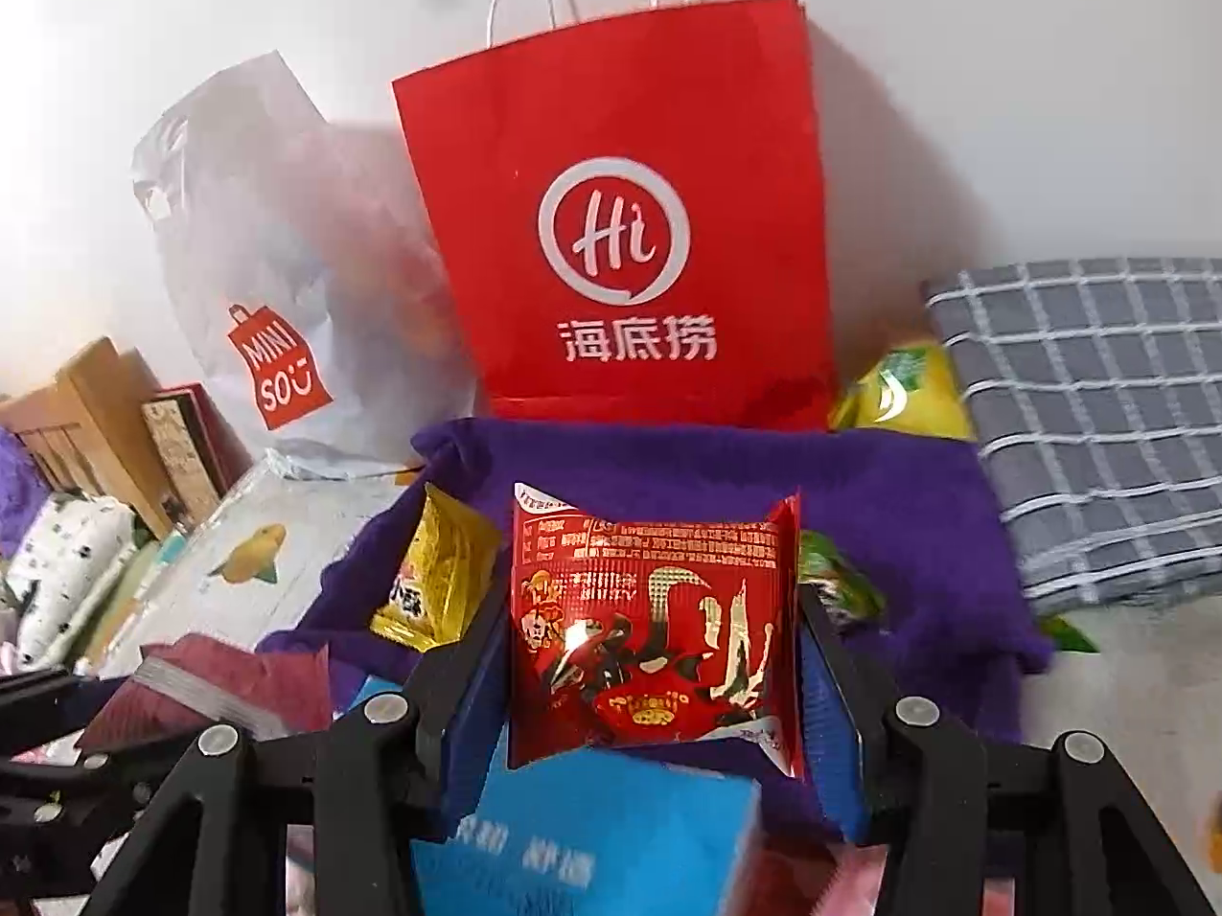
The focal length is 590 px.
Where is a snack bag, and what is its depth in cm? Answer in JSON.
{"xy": [653, 634], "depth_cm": 9.5}
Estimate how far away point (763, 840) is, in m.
0.18
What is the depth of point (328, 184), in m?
0.32
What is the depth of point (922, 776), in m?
0.06
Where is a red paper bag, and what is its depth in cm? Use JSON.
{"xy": [621, 180], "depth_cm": 28.1}
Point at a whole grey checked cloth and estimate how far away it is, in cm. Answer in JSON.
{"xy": [1154, 414], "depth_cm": 26.4}
